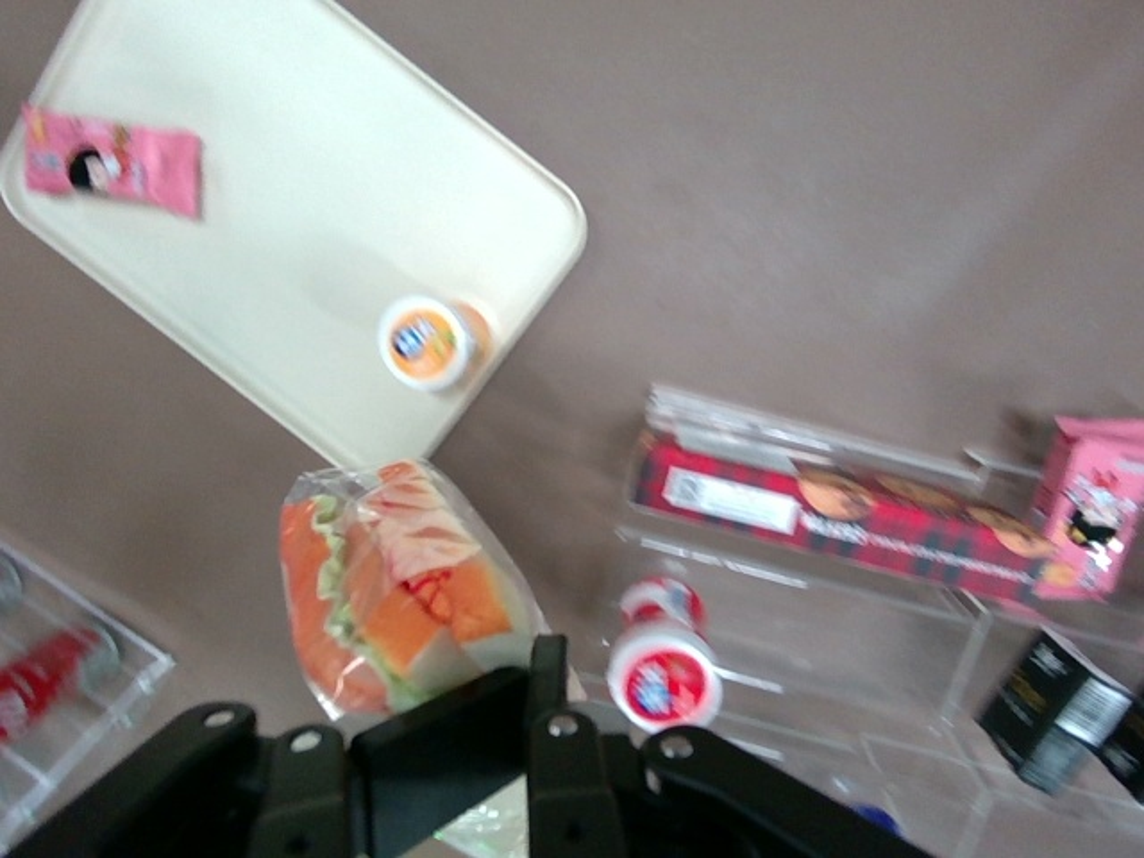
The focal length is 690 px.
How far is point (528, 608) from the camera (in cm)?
16.7
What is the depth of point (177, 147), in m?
0.474
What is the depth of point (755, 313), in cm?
48.3
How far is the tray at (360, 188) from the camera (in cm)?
51.2
